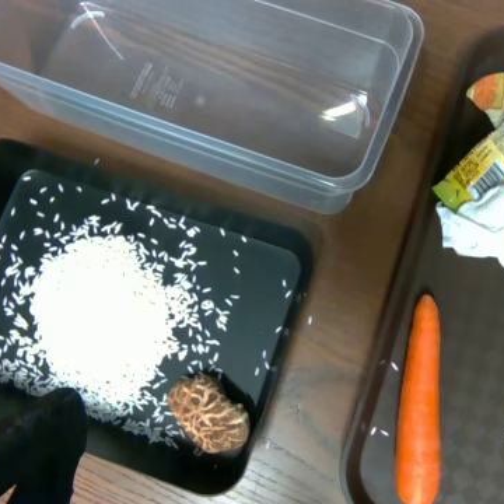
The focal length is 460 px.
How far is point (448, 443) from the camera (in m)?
0.33
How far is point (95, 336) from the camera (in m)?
0.35
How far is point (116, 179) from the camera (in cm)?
37.1
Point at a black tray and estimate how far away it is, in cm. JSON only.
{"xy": [207, 475], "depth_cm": 32.0}
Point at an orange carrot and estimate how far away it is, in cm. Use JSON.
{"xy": [419, 401], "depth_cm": 31.5}
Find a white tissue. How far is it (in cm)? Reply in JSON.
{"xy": [503, 228], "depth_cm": 32.6}
